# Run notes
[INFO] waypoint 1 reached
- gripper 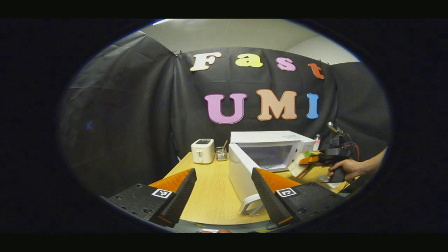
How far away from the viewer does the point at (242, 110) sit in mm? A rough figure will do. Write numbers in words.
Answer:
eight hundred twenty-nine millimetres
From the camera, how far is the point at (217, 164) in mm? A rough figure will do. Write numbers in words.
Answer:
seven hundred nine millimetres
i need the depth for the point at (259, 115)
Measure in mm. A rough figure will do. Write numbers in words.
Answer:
eight hundred twenty-four millimetres
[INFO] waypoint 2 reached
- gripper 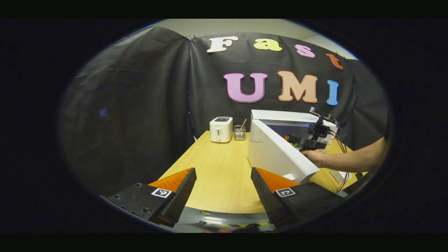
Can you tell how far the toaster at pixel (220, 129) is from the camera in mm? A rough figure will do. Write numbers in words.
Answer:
six hundred seventy-five millimetres
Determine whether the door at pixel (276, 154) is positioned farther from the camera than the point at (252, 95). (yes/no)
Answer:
no
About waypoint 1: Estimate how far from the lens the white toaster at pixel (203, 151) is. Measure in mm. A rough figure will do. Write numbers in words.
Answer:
six hundred eighty-seven millimetres
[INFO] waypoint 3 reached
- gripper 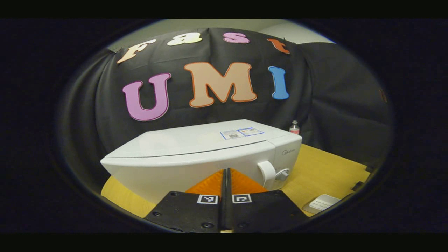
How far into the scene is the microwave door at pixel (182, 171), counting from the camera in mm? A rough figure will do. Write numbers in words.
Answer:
one hundred thirty-six millimetres
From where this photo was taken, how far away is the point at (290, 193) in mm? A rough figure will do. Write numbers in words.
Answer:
two hundred twenty-seven millimetres
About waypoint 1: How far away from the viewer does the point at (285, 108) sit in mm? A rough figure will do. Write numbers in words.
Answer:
seven hundred eighty-six millimetres
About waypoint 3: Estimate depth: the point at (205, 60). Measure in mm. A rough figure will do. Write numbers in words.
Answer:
four hundred seventy-five millimetres
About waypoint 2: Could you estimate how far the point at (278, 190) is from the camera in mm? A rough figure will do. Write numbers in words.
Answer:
seventy-four millimetres
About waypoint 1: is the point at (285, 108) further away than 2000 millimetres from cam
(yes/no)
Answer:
no
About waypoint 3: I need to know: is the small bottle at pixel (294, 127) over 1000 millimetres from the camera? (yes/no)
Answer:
no
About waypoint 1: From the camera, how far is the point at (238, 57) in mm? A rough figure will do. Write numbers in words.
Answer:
seven hundred thirty-six millimetres
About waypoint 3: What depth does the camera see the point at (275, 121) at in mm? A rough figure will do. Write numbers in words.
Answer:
six hundred forty-eight millimetres
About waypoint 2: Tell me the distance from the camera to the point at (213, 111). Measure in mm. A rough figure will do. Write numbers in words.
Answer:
nine hundred three millimetres
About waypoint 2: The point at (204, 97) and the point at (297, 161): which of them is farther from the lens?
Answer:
the point at (204, 97)
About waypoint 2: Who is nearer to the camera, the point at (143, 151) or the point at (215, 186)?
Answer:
the point at (215, 186)
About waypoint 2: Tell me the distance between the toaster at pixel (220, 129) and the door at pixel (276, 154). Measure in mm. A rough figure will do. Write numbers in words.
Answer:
four hundred fifty-six millimetres
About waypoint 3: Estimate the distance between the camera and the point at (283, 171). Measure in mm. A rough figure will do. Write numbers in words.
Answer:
one hundred ninety-one millimetres
